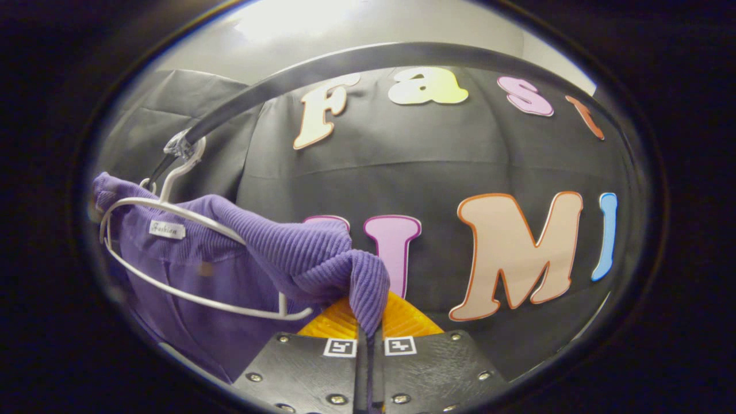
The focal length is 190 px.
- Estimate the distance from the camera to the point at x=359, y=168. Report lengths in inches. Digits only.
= 18
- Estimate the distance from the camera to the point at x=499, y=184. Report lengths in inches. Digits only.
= 12
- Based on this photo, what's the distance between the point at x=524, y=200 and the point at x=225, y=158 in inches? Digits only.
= 37
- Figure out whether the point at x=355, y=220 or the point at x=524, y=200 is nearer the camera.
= point at x=524, y=200
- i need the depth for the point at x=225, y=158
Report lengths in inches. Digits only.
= 20
